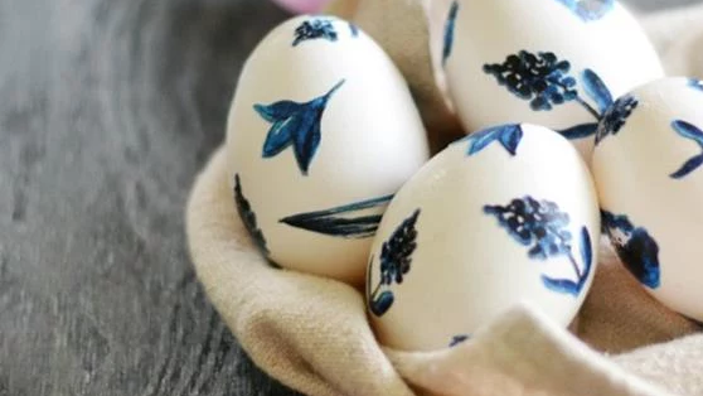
The white easter egg seen at (319,145) lies at roughly 19 in from the camera.
